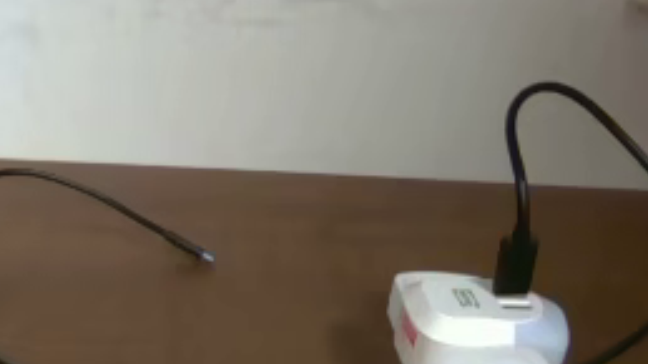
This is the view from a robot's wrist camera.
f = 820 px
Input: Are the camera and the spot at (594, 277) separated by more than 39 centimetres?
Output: Yes
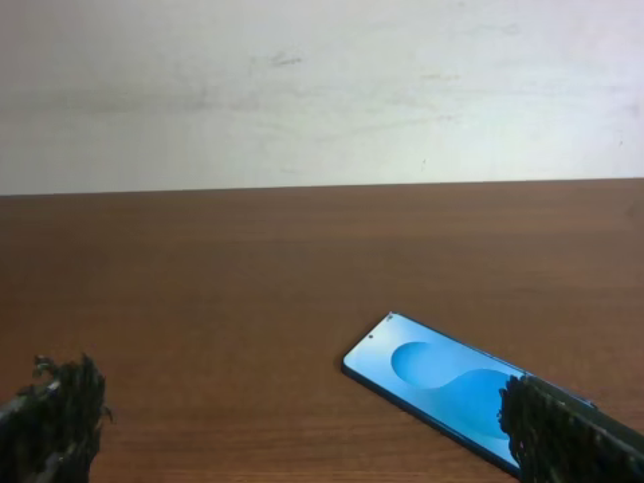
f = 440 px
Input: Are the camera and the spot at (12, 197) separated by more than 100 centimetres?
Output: No
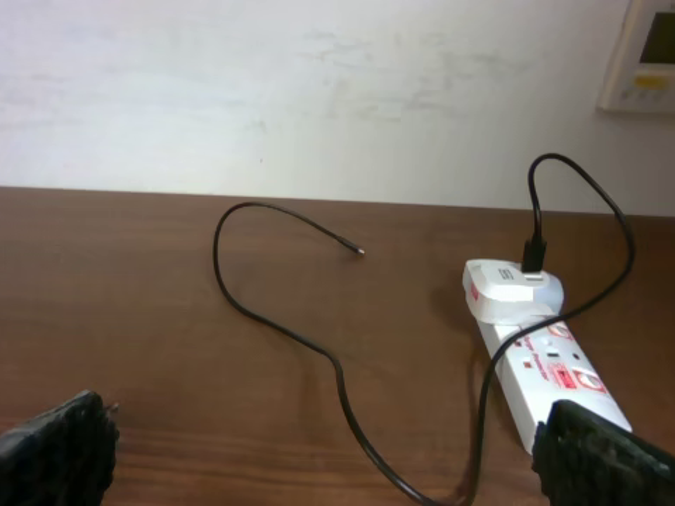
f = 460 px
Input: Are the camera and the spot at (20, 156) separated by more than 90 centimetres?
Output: No
